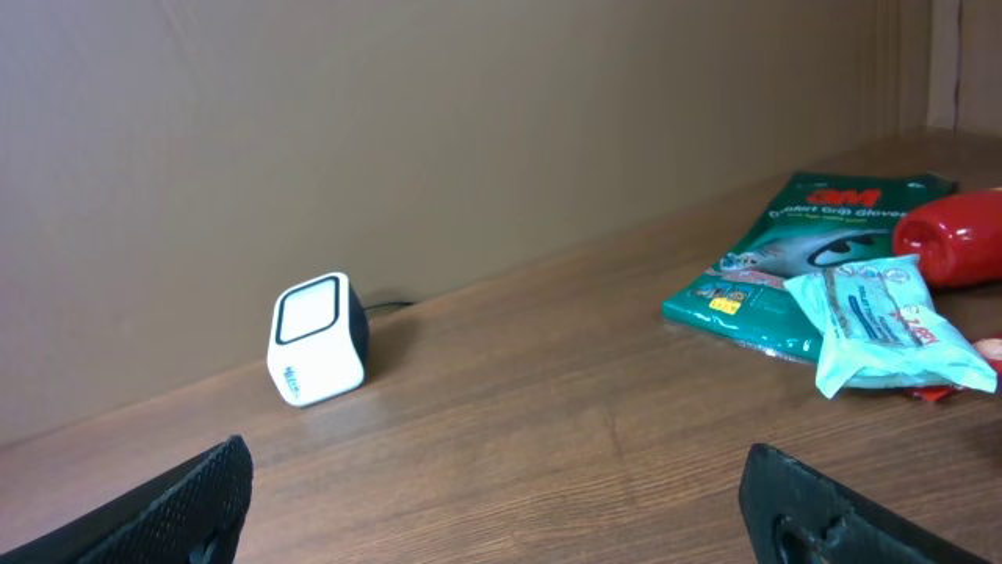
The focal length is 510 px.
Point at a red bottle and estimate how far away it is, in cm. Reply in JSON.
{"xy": [954, 235], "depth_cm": 32.8}
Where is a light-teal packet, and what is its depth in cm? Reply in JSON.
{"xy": [893, 320], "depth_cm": 31.1}
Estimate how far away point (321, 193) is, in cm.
58.2
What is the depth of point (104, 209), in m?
0.569
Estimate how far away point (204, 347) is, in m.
0.651
